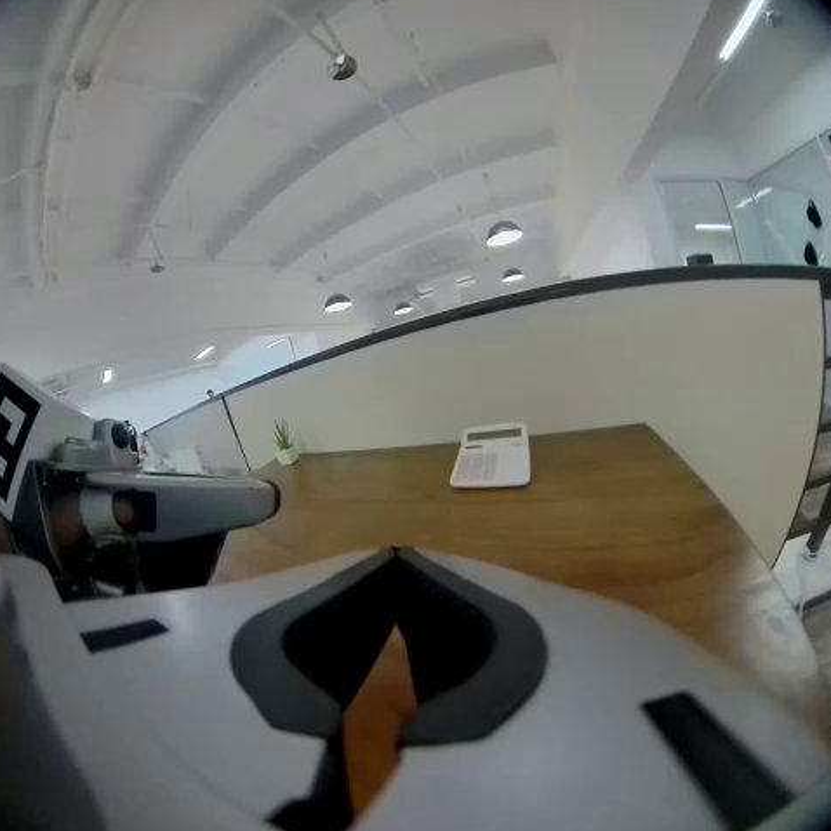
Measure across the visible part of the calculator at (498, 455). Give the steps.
Real size ~ 11.7 cm
Edge pixels: (458, 457), (529, 454)
Size in pixels = sqrt((529 - 458)**2 + (457 - 454)**2) = 71 px
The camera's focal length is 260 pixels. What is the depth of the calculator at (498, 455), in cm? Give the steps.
Distance = focal length * real size / size in pixels = 260 * 11.7 / 71 = 42.8 cm
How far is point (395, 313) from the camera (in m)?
5.947
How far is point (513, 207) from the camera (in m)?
3.524
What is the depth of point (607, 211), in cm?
208.2
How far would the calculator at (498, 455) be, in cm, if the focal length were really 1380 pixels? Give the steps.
Distance = focal length * real size / size in pixels = 1380 * 11.7 / 71 = 227.4 cm
